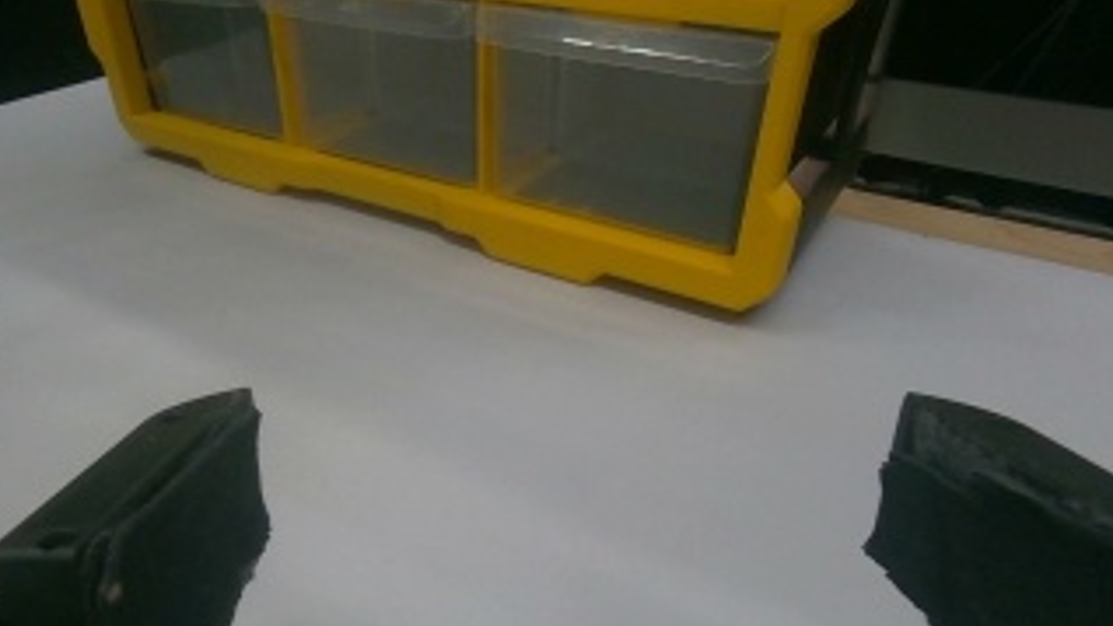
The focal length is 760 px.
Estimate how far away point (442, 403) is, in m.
0.263
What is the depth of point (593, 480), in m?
0.232
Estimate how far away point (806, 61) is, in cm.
24.4
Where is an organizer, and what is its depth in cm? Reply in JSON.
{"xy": [600, 117], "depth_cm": 29.7}
